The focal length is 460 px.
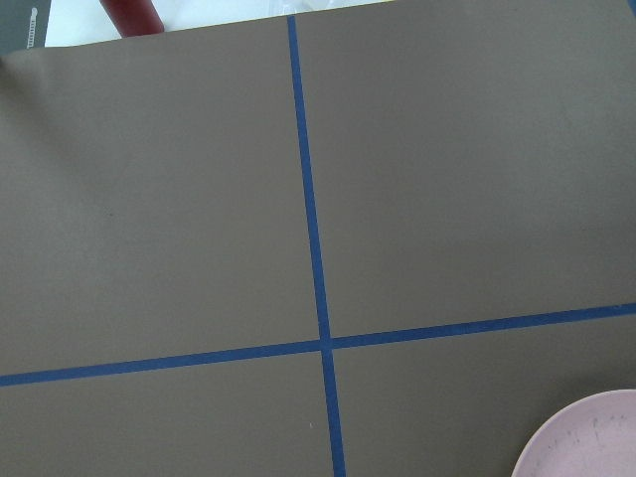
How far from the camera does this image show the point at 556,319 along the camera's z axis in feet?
1.356

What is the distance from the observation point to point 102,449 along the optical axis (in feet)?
1.321

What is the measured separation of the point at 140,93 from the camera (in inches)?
20.80

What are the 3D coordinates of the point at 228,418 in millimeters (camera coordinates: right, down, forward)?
(-79, 155, 404)

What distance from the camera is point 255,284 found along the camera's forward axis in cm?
44.3

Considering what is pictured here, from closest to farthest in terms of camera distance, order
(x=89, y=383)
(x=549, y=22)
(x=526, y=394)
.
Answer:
(x=526, y=394)
(x=89, y=383)
(x=549, y=22)

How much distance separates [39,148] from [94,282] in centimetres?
18.0

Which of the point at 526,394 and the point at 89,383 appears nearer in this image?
the point at 526,394

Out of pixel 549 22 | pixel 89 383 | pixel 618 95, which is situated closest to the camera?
pixel 89 383

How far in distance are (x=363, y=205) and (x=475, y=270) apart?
124 millimetres

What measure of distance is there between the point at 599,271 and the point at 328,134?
0.294 m

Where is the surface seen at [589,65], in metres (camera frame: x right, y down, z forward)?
(0.294, -0.191, 0.499)

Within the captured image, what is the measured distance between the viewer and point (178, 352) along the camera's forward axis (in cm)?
42.6

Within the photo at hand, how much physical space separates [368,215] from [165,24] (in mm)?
448

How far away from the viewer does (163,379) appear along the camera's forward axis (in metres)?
0.419

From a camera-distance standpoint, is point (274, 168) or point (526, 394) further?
point (274, 168)

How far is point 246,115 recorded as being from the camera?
0.508 meters

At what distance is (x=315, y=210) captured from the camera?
1.524 ft

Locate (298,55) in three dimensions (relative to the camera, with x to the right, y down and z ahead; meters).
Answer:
(-0.023, -0.214, 0.531)

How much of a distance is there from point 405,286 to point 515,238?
0.376 feet

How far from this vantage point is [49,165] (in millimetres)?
505

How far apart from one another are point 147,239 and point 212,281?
0.272 ft

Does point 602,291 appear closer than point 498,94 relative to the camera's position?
Yes
